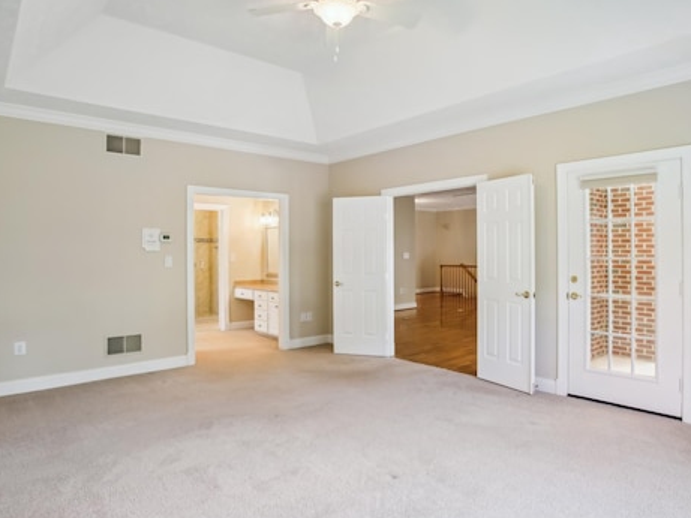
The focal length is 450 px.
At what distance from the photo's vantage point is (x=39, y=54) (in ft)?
13.2

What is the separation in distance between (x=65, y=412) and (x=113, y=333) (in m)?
1.23

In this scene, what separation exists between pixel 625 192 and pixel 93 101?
4.95m

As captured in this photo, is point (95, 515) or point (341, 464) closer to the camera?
point (95, 515)

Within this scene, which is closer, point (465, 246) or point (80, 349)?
point (80, 349)

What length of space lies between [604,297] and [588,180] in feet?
3.49

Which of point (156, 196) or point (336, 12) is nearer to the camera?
point (336, 12)

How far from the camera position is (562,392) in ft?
13.2

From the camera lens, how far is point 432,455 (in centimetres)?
290

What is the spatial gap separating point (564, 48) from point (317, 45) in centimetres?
225

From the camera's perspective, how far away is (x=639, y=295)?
141 inches

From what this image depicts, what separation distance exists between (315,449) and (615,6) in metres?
3.67

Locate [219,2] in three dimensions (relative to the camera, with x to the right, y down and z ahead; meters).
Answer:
(-0.97, -2.03, 3.70)

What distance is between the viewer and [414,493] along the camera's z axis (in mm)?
2438

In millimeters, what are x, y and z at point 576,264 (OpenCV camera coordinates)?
(2134, 49, 3954)

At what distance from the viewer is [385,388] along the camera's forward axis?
4426 millimetres

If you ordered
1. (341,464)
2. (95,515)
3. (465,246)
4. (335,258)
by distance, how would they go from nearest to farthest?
(95,515), (341,464), (335,258), (465,246)

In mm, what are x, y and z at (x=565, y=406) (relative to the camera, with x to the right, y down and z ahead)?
(1926, 1288, 3725)

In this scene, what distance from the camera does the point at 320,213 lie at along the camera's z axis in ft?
22.3

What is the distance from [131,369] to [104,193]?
1938mm

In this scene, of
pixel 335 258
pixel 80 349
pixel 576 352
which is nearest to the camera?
pixel 576 352

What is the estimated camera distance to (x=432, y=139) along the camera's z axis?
5.30 meters

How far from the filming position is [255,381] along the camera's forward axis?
483 centimetres
